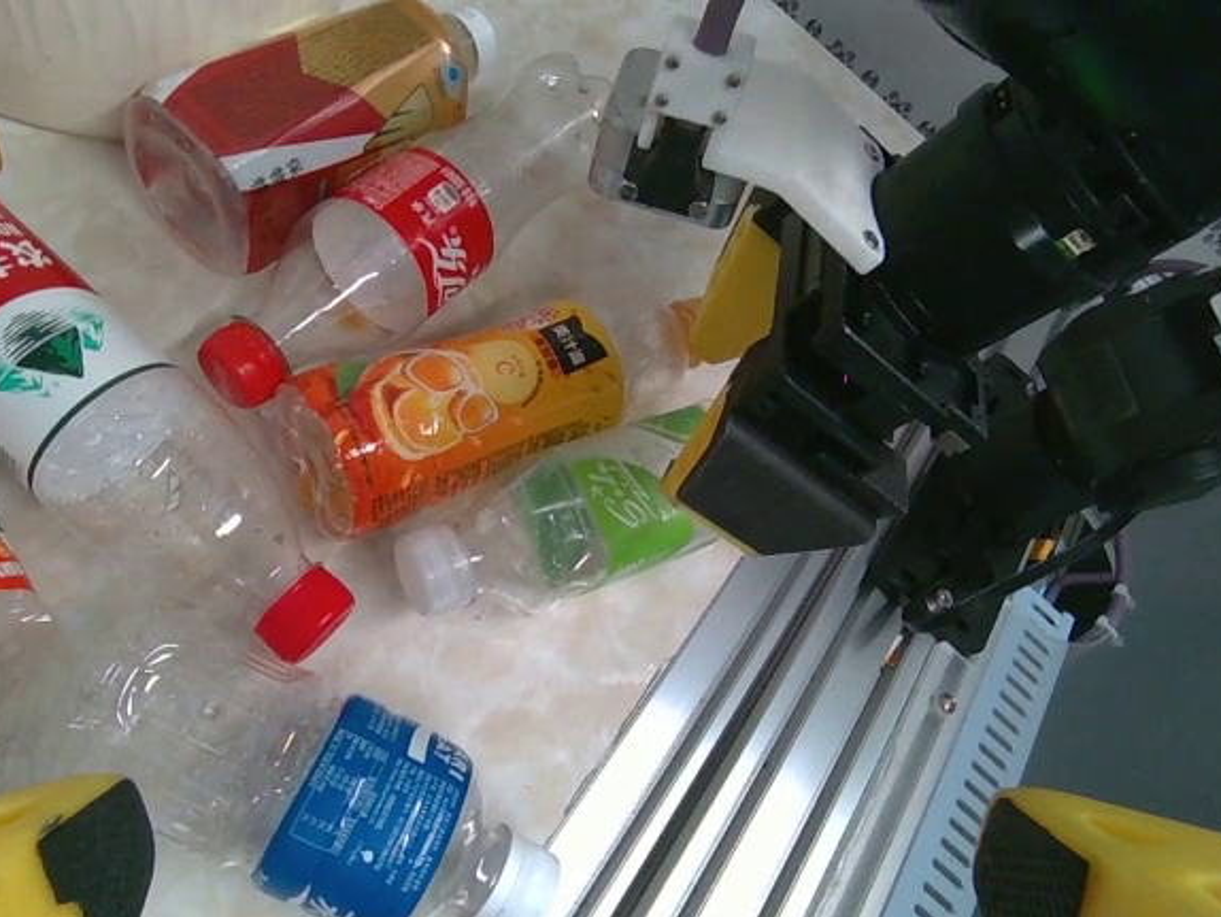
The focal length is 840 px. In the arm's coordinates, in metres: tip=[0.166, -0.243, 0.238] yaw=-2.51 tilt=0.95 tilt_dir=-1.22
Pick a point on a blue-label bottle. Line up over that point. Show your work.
Blue-label bottle: pixel (369, 820)
Spot straight below the gripper: (348, 876)
Gap right in the picture ≈ 0.003 m
Gap up in the picture ≈ 0.015 m
Picture right, in the arm's axes = (cos(yaw), sin(yaw)) = (cos(-2.51), sin(-2.51)) = (-0.807, -0.590)
Picture up, in the arm's axes = (-sin(yaw), cos(yaw)) = (0.590, -0.807)
Move = gap right * picture right + gap up * picture up = 0.003 * (-0.807, -0.590) + 0.015 * (0.590, -0.807) = (0.006, -0.014) m
New position = tip + move = (0.166, -0.243) + (0.006, -0.014) = (0.172, -0.257) m
Length of the move = sqrt(0.006^2 + (-0.014)^2) = 0.015 m
Lined up before the move (within 0.02 m)? 0.015 < 0.02, so yes
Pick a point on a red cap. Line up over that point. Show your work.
Red cap: pixel (305, 613)
Spot straight below the gripper: (348, 876)
Gap right in the picture ≈ -0.021 m
Gap up in the picture ≈ 0.080 m
Picture right, in the arm's axes = (cos(yaw), sin(yaw)) = (cos(-2.51), sin(-2.51)) = (-0.807, -0.590)
Picture up, in the arm's axes = (-sin(yaw), cos(yaw)) = (0.590, -0.807)
Move = gap right * picture right + gap up * picture up = -0.021 * (-0.807, -0.590) + 0.080 * (0.590, -0.807) = (0.064, -0.052) m
New position = tip + move = (0.166, -0.243) + (0.064, -0.052) = (0.230, -0.295) m
Length of the move = sqrt(0.064^2 + (-0.052)^2) = 0.082 m
Lined up before the move (within 0.02 m)? 0.082 >= 0.02, so no
